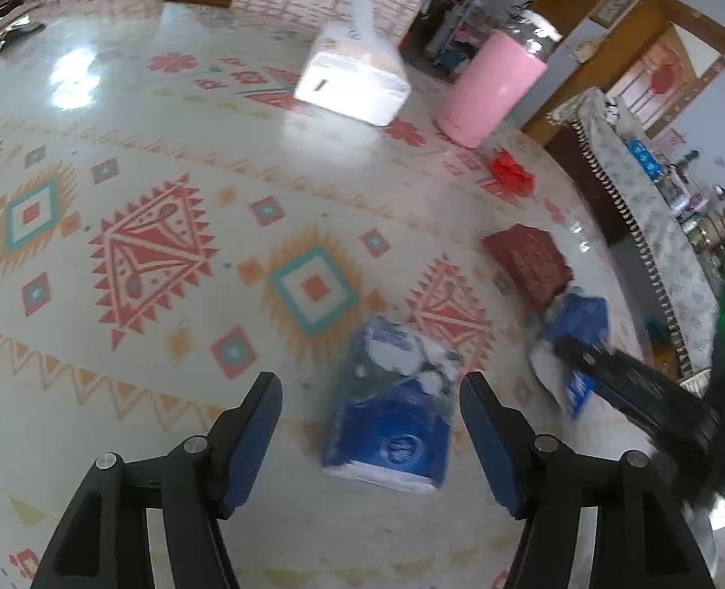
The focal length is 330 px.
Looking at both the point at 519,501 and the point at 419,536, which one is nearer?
the point at 519,501

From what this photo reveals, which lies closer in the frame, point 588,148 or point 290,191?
point 290,191

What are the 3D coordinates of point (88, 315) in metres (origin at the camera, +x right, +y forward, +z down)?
(-0.130, 0.117, 0.010)

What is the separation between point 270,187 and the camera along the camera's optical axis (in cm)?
20.1

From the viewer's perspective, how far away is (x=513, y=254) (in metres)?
0.25

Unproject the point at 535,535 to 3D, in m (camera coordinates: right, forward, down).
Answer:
(0.034, 0.046, 0.048)

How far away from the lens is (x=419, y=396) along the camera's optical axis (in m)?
0.14

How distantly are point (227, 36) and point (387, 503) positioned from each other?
47.5cm

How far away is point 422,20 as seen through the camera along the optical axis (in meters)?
3.02

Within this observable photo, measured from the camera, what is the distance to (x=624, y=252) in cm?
139.1

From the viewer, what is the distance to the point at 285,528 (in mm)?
114

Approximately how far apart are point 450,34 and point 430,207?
3.88 m

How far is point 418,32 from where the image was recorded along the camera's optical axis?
3098mm

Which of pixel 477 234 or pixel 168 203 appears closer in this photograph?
pixel 168 203

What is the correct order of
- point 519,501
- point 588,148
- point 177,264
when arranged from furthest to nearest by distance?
point 588,148 > point 177,264 > point 519,501

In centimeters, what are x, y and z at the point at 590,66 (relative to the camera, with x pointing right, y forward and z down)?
(174.0, 162.2, -175.7)

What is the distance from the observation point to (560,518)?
48 millimetres

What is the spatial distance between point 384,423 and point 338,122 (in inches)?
9.94

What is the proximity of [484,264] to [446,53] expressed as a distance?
12.734 feet

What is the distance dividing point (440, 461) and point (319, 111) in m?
0.28

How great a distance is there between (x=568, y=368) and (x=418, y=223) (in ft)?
0.51

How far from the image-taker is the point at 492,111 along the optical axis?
30.5 cm

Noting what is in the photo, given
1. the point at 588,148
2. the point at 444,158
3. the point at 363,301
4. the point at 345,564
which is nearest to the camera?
the point at 345,564
